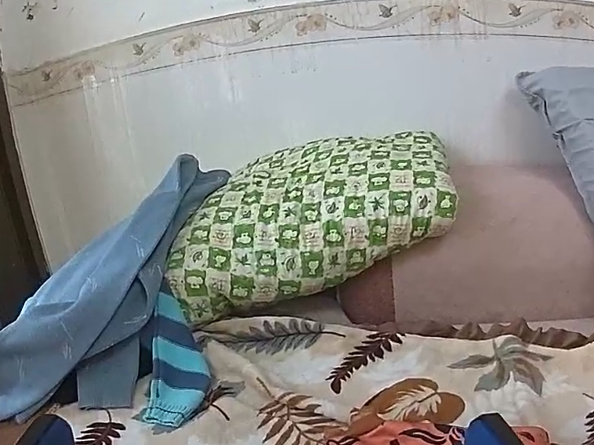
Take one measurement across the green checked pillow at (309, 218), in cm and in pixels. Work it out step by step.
Physical size ~ 49.6 cm
Edges: (168, 258), (451, 178)
Size in the image = sqrt((451 - 168)**2 + (258 - 178)**2) = 294 px
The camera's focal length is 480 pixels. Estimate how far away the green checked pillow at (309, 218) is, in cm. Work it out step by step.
Distance = focal length * physical size / size in the image = 480 * 49.6 / 294 = 81.0 cm
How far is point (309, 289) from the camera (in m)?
0.792
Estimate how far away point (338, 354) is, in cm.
73.1
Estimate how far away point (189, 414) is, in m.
0.642
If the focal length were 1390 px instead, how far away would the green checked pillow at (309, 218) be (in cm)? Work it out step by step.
Distance = focal length * physical size / size in the image = 1390 * 49.6 / 294 = 234.5 cm
